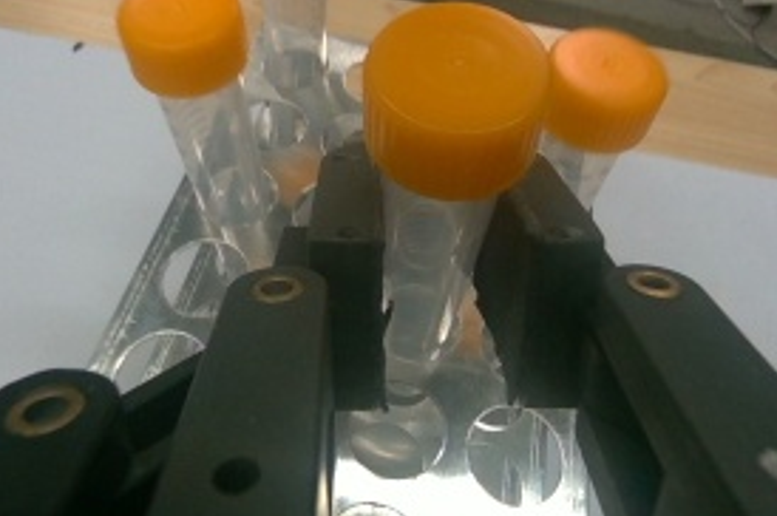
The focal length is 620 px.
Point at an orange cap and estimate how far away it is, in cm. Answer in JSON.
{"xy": [455, 60], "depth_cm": 6.1}
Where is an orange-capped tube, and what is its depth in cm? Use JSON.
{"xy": [608, 89], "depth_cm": 10.0}
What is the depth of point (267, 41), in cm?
16.2
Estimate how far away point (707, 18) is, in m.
1.515
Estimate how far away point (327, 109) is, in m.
0.166
